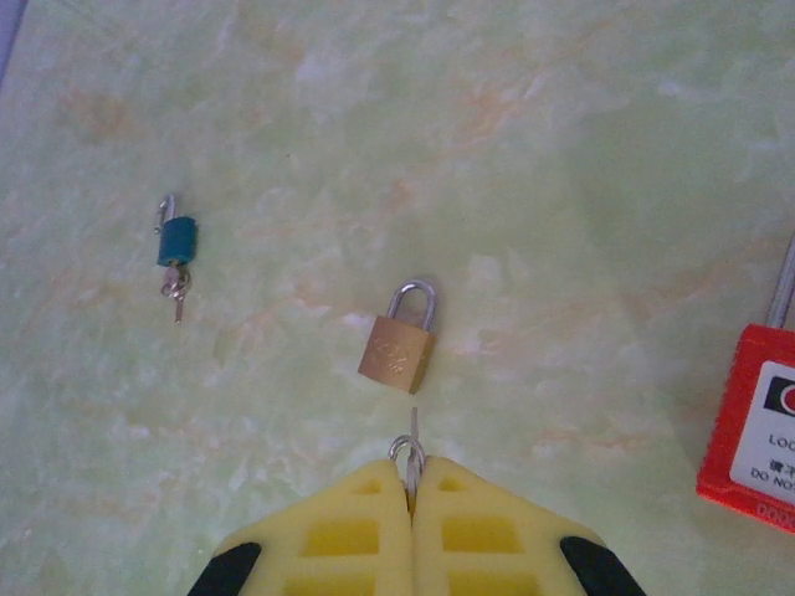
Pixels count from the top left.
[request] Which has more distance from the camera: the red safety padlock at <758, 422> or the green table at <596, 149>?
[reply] the green table
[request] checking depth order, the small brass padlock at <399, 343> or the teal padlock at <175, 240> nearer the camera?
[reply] the small brass padlock
